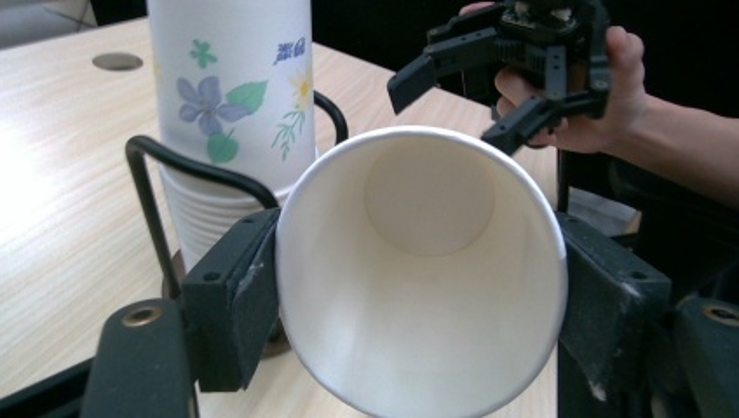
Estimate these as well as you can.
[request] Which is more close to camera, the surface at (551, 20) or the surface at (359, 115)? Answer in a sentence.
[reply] That's the surface at (551, 20).
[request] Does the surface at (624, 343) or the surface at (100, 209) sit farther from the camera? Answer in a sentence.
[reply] The surface at (100, 209) is deeper.
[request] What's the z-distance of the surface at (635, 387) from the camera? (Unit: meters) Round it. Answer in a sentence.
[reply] I'd say 0.07 metres.
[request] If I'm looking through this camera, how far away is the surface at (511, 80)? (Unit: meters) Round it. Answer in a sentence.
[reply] Its depth is about 0.26 metres.
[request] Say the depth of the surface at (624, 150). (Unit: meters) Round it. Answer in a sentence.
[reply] The surface at (624, 150) sits about 0.32 metres away.
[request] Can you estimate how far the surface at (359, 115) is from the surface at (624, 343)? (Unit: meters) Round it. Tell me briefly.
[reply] Looks like 0.42 metres.
